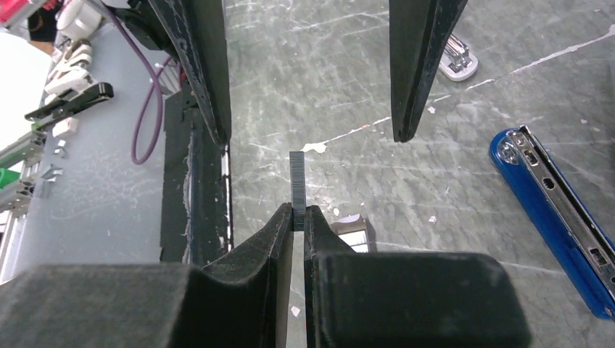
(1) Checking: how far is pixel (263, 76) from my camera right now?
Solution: Roughly 44.7 cm.
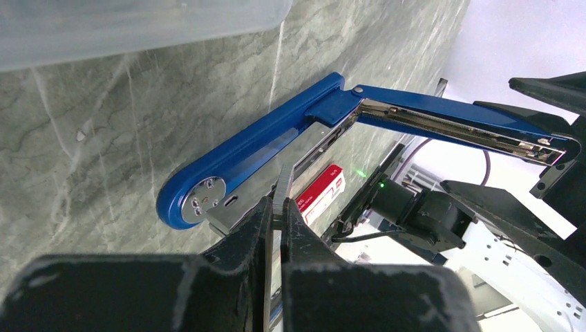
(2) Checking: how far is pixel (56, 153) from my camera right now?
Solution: Roughly 9.6 cm.
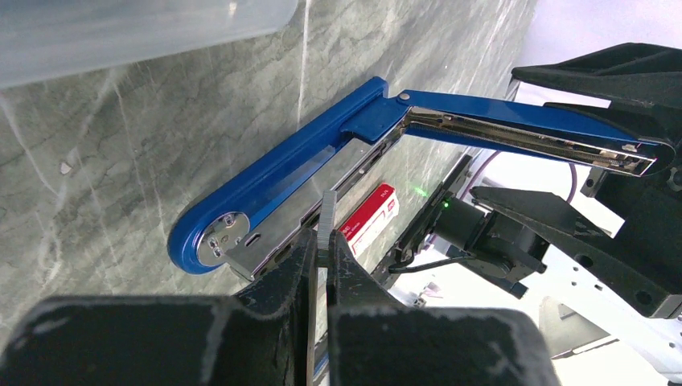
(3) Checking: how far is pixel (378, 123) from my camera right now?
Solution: Roughly 19.4 cm.
